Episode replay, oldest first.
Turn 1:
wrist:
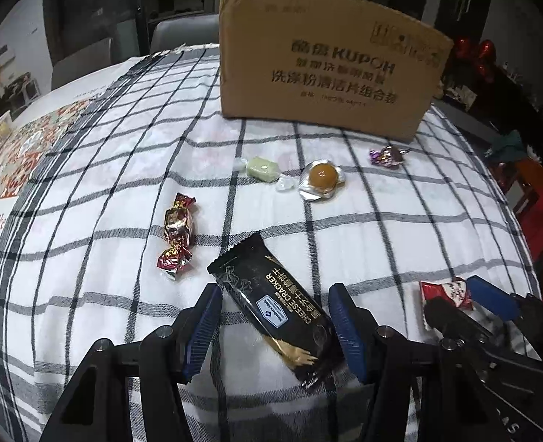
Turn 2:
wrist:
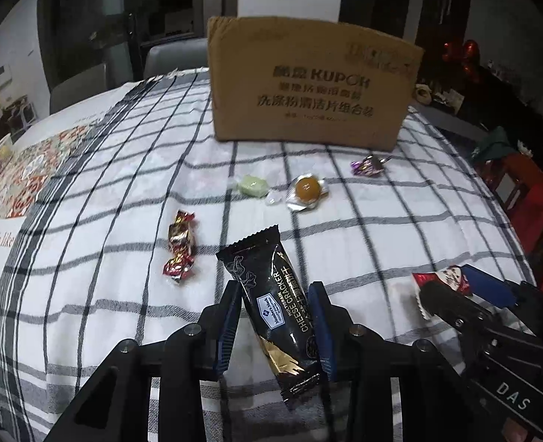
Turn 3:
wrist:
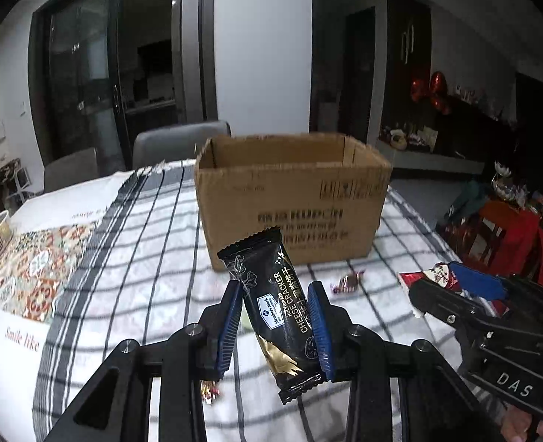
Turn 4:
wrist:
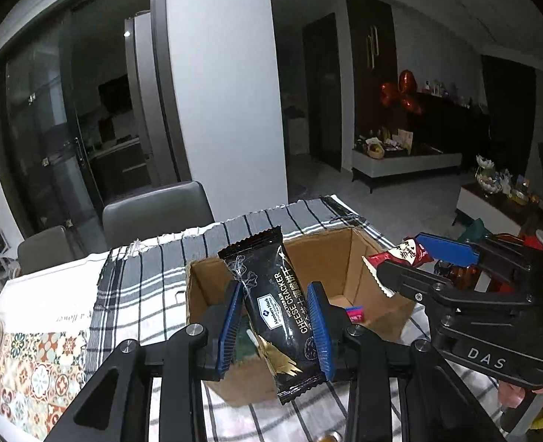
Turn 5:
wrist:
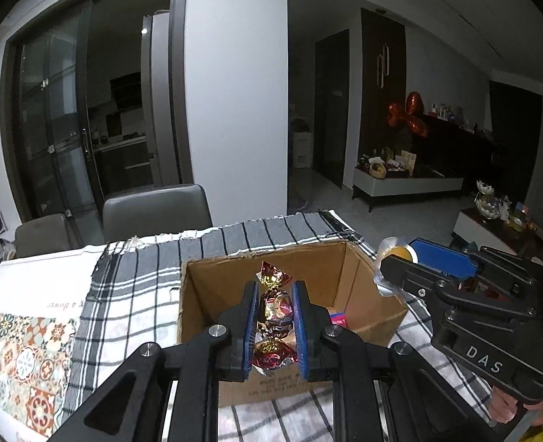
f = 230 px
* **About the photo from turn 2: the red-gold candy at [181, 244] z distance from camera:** 0.154 meters
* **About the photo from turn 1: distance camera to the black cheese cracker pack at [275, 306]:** 0.119 meters
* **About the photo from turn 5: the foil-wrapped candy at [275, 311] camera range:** 0.108 meters
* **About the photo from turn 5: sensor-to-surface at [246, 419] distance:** 0.215 meters
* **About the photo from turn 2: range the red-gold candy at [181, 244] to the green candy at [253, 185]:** 0.084 meters
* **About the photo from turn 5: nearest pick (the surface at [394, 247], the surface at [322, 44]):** the surface at [394, 247]
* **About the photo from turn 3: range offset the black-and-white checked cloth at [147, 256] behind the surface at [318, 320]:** 0.252 meters
